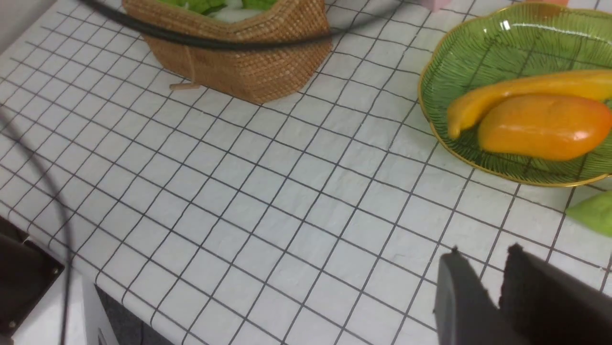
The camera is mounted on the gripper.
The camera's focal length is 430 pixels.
(1) How far does the surface at column 387, row 332 lie from the point of view of this shot? Use centimetres. Number only.
Solution: 41.5
(2) Between the surface at column 255, row 22 and the surface at column 312, row 115, which is further from where the shot was taken?
Solution: surface at column 312, row 115
(3) Give the depth of the surface at column 174, row 329 relative to the camera. Use centimetres. Number only.
Solution: 46.4
(4) Any idea how far the surface at column 387, row 332 is from the surface at column 436, row 52? Use centimetres. Number only.
Solution: 32.6
(5) Work out how far the surface at column 79, row 120 is from the camera's viewpoint. Use centimetres. Number only.
Solution: 66.2
(6) What's the z-distance of the surface at column 560, row 92 from the camera? Use centimetres. Number only.
Solution: 44.5
(7) Please tell me the depth of the surface at column 436, row 52 as seen from the camera. Use centimetres. Number only.
Solution: 52.3
